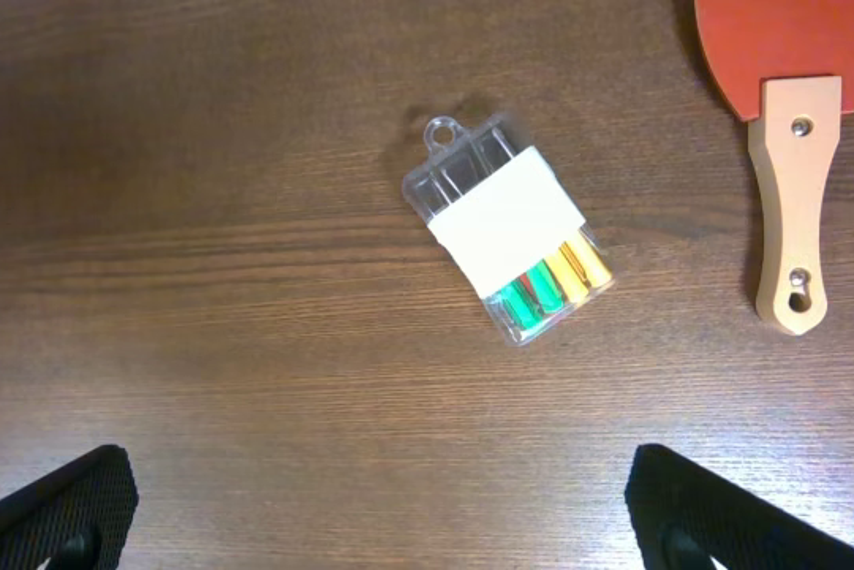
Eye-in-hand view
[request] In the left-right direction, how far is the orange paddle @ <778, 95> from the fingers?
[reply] Right: 207 mm.
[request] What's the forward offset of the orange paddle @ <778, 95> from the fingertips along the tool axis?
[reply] About 207 mm.
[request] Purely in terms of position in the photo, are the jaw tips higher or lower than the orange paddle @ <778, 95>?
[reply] Lower.
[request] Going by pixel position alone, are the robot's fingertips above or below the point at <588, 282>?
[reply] Below.
